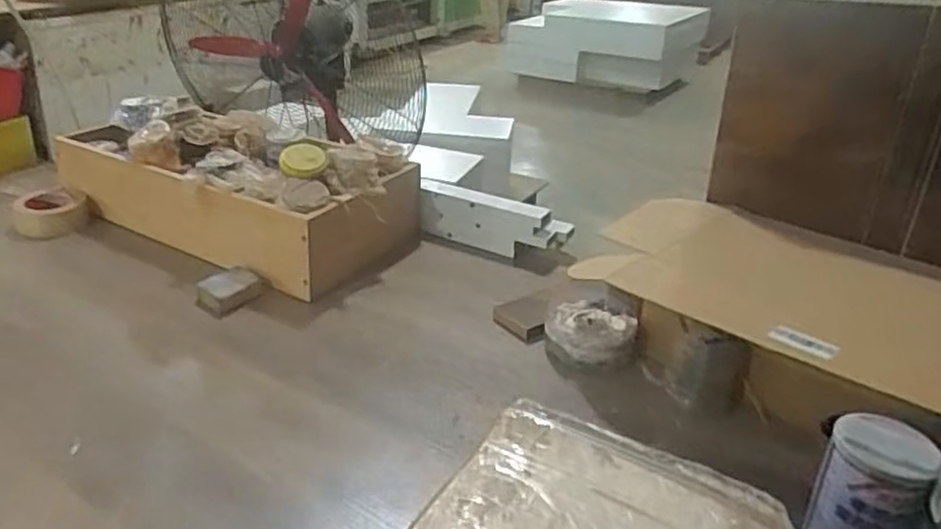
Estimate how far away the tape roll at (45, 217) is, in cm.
110.7
